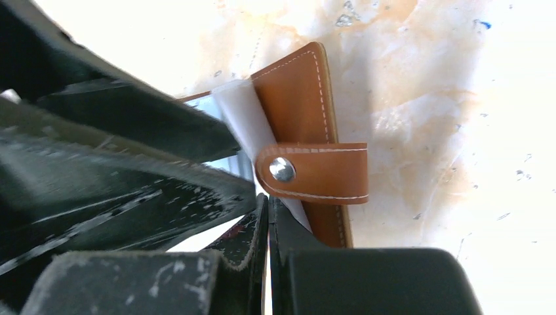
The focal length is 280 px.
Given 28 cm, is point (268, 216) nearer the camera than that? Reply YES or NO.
YES
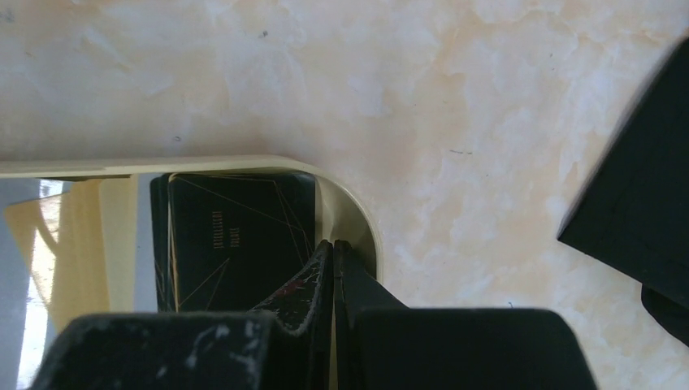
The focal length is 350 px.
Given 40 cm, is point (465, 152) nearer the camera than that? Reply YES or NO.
YES
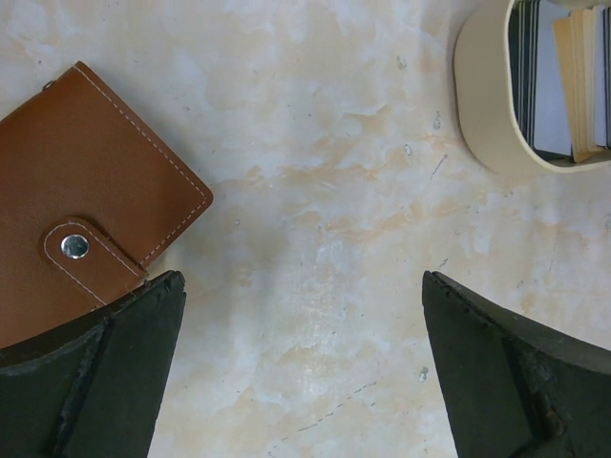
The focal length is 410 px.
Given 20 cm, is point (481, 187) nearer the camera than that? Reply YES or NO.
NO
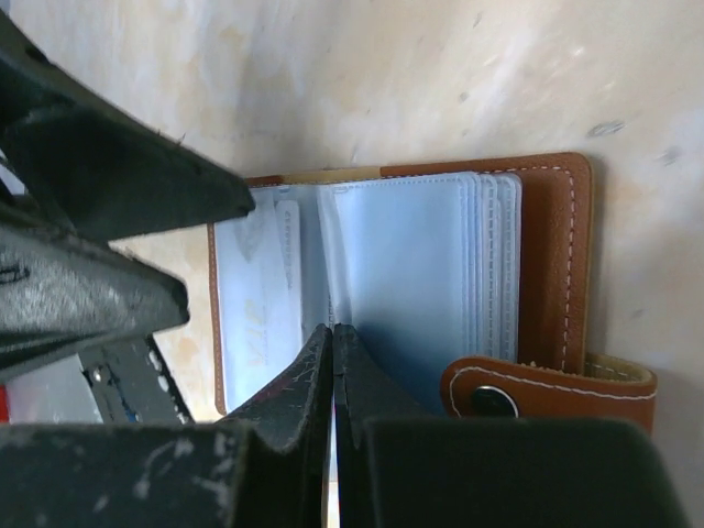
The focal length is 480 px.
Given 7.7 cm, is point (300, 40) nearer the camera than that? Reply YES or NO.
NO
